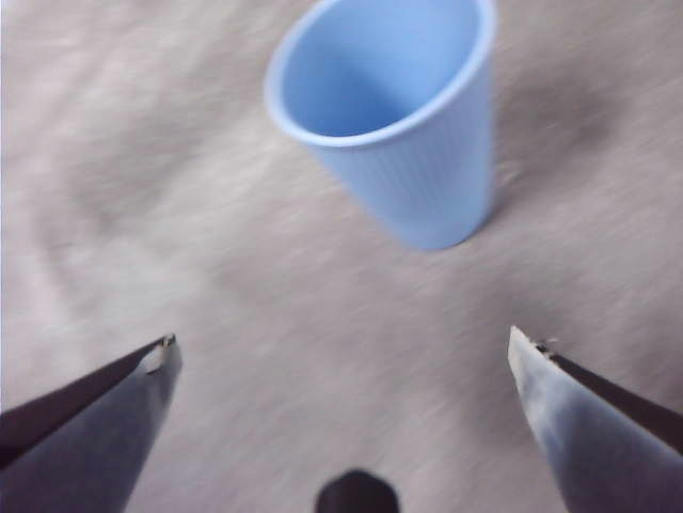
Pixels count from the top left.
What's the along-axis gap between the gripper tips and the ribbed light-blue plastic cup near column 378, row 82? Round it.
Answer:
approx. 12 centimeters
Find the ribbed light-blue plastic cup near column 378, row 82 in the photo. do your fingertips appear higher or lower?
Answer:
lower
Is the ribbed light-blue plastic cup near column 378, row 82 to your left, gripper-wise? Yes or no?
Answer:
no
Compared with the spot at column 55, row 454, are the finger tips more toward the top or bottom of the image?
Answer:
top
